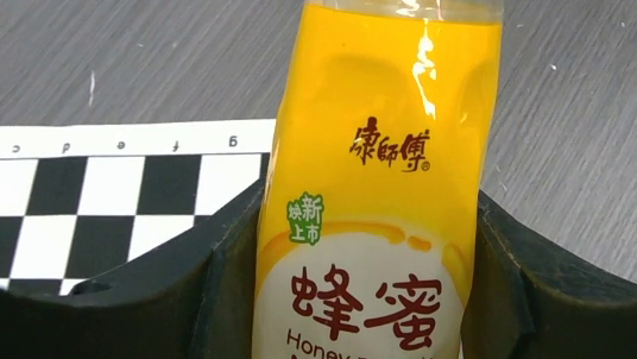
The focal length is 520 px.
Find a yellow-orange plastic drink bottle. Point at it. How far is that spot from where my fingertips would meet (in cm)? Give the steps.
Where the fingertips would meet: at (359, 191), depth: about 14.9 cm
Yellow-orange plastic drink bottle: at (365, 252), depth: about 9.2 cm
Ahead = object depth - fingertip depth = 9.2 - 14.9 = -5.7 cm
Right of the fingertips: about 0.2 cm
Down from the fingertips: about 0.4 cm
Straight-line distance = sqrt(ahead^2 + right^2 + down^2) = sqrt((-5.7)^2 + 0.2^2 + 0.4^2) = 5.7 cm
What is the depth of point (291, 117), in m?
0.10
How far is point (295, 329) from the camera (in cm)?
9.6
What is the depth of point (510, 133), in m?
0.29
